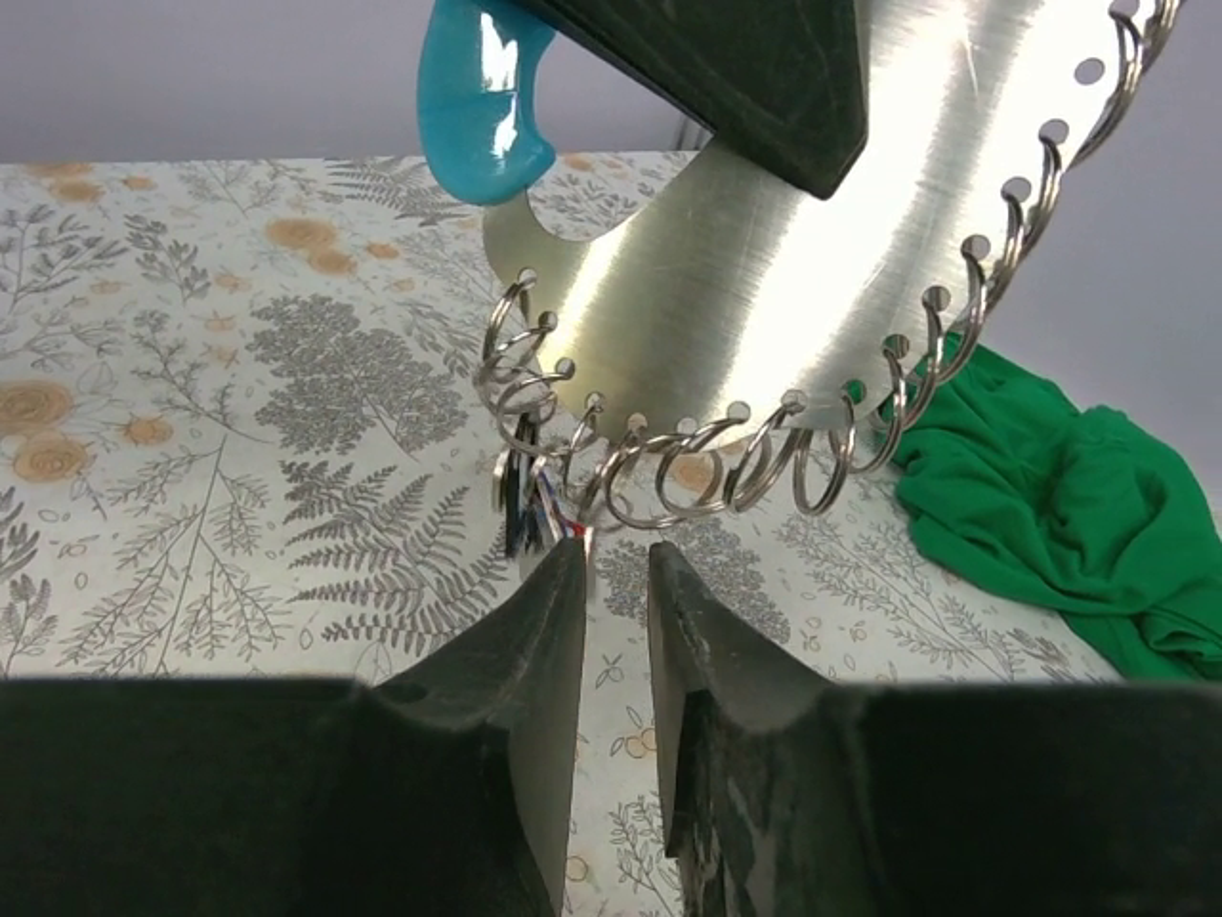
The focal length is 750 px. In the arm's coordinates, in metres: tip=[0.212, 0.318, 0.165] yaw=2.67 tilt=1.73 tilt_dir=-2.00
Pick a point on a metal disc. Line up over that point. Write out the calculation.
Metal disc: pixel (802, 251)
Going straight down, the gripper lands at: (614, 560)
Error right in the image ≈ 0.017 m
Error up in the image ≈ 0.014 m
Image right, in the arm's axes = (cos(yaw), sin(yaw)) = (cos(2.67), sin(2.67)) = (-0.891, 0.454)
Image up, in the arm's axes = (-sin(yaw), cos(yaw)) = (-0.454, -0.891)
Move = error right × image right + error up × image up = 0.017 × (-0.891, 0.454) + 0.014 × (-0.454, -0.891) = (-0.022, -0.005) m
Target = tip + move = (0.212, 0.318) + (-0.022, -0.005) = (0.190, 0.313) m
Distance to move = √((-0.022)² + (-0.005)²) = 0.023 m
Lined up already (within 0.02 m)? 0.023 ≥ 0.02, so no
